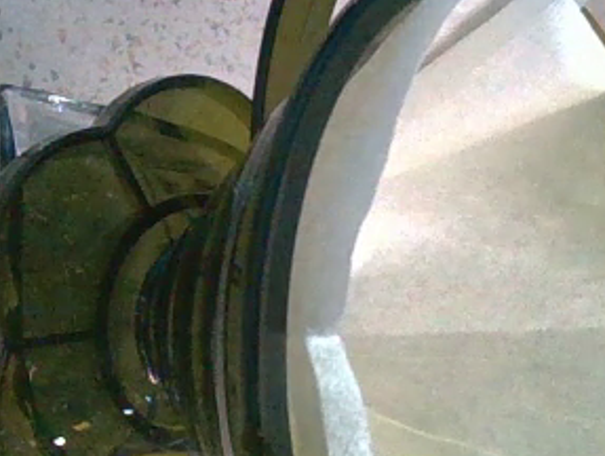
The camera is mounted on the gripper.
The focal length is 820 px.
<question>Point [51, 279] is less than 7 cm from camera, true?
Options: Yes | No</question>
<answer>No</answer>
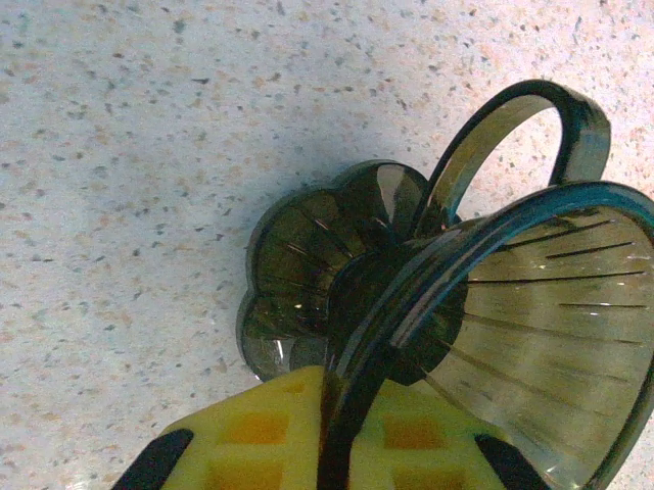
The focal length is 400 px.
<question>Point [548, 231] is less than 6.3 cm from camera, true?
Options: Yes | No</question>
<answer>No</answer>
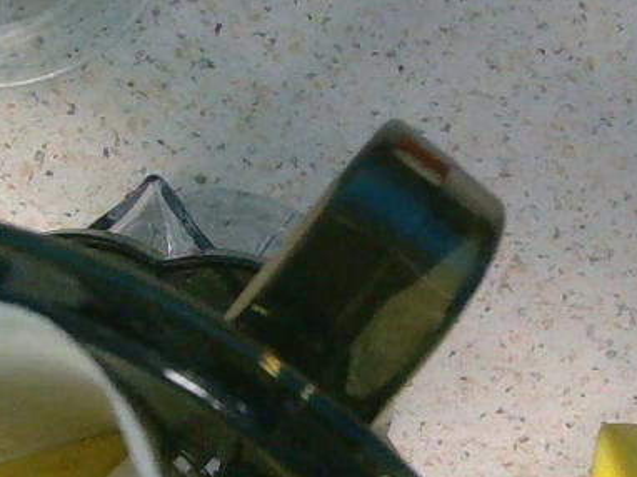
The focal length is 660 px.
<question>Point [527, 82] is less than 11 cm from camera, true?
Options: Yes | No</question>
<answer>No</answer>
